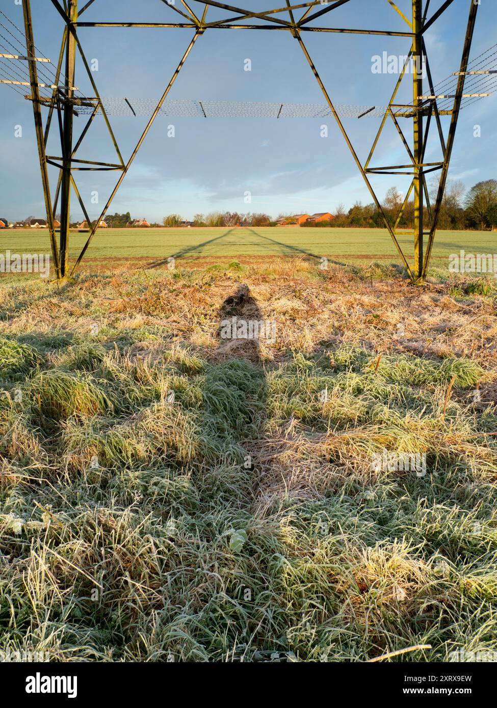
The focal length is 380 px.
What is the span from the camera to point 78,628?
185 cm

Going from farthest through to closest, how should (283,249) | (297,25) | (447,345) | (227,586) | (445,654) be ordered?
(283,249) → (297,25) → (447,345) → (227,586) → (445,654)

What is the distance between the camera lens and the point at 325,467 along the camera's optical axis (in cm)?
304

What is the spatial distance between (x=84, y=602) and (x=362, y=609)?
1.46 meters

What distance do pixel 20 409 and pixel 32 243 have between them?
31706 mm

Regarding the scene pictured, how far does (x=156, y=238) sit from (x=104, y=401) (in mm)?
37611

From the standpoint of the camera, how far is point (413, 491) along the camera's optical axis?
2.86 meters

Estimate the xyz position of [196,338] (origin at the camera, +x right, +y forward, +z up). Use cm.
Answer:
(-83, 604, 24)

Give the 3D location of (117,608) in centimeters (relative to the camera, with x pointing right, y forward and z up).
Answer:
(-70, 200, -135)

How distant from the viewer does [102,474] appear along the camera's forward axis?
2.92 meters

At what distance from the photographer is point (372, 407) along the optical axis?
390 cm

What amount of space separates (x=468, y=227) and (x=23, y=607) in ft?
221

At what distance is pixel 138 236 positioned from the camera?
41.5m

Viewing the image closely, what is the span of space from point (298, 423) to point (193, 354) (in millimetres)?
2093

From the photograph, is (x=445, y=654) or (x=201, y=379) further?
(x=201, y=379)

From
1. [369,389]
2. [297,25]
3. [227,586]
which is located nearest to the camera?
[227,586]

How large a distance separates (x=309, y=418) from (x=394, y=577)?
1.94m

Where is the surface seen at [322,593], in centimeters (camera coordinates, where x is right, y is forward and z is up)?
(39, 199, -127)

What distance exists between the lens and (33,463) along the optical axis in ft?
9.88

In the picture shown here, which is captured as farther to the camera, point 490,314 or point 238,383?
point 490,314

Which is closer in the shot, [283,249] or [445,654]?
[445,654]

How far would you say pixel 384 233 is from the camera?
147ft

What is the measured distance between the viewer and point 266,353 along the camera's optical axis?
554 cm
